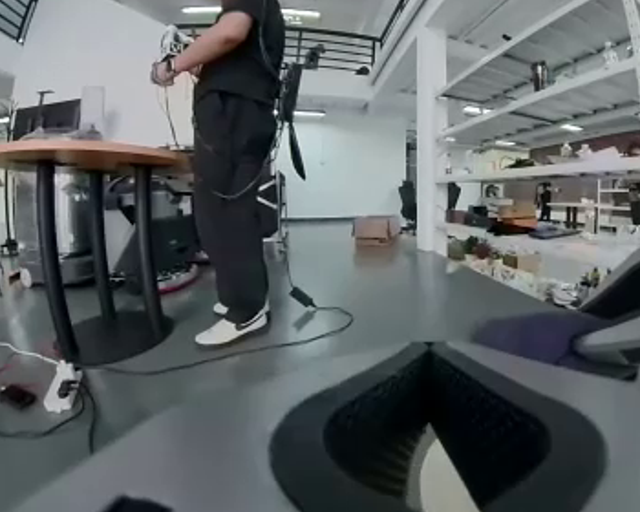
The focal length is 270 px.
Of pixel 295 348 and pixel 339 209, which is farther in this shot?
pixel 339 209

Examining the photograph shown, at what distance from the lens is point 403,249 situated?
2.832m

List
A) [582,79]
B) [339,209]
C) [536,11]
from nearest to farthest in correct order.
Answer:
[582,79] → [536,11] → [339,209]

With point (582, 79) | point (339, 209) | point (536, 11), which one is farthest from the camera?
point (339, 209)

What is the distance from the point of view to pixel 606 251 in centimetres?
82.5

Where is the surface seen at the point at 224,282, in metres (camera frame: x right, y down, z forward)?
(-0.395, 0.112, 1.201)

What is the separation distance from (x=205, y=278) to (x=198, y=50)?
1.617 metres

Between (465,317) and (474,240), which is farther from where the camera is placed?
(474,240)

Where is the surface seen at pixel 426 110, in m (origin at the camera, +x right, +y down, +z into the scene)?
(0.959, -1.402, 2.269)

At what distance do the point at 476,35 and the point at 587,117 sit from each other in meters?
2.134

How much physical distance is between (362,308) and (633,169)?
1.437 m

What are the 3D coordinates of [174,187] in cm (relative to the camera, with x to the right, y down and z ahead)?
(-101.7, -42.9, 190.8)

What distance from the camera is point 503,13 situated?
1.741 meters

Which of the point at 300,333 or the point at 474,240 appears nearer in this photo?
the point at 300,333

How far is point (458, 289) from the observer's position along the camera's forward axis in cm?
156.4

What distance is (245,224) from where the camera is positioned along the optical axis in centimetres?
113.4

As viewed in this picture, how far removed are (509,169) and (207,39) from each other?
1.682m

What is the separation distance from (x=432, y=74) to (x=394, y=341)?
248.1 cm

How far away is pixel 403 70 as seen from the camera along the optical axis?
3143 mm

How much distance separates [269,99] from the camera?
101.8 centimetres

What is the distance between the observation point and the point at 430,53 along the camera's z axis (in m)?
2.122

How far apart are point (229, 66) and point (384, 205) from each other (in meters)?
5.131

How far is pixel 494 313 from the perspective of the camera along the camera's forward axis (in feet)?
3.862
